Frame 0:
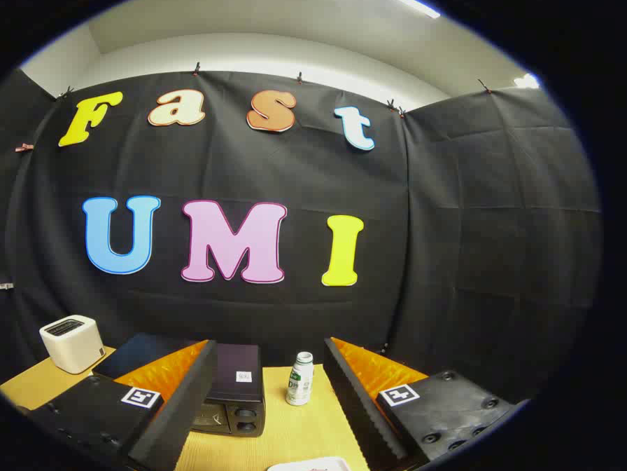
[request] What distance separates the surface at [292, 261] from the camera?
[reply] ~79.6 cm.
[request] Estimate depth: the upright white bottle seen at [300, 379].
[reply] ~42.1 cm.
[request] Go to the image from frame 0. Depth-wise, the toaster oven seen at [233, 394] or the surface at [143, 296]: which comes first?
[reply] The toaster oven seen at [233, 394].
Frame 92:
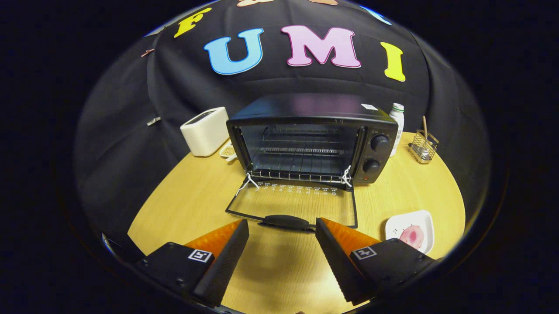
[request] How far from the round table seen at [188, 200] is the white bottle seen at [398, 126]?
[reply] ~58.5 cm.
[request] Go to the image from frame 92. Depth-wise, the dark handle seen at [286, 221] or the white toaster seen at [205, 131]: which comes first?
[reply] The dark handle.
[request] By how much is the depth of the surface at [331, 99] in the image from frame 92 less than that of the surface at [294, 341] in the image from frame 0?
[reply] 46.9 cm.
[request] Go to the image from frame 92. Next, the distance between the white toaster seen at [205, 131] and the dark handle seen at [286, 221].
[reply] ~45.8 cm.
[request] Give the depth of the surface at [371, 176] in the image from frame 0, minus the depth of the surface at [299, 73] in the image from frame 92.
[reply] 42.4 cm.
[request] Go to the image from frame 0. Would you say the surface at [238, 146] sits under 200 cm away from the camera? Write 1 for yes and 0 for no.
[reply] 1
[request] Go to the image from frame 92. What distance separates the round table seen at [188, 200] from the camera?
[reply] ~36.6 cm.
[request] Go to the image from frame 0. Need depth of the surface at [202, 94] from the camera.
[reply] ~69.6 cm.
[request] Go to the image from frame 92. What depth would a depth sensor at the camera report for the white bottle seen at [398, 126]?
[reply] ~19.4 cm.
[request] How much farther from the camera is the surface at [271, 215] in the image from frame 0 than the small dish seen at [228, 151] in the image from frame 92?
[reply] 25.5 cm.
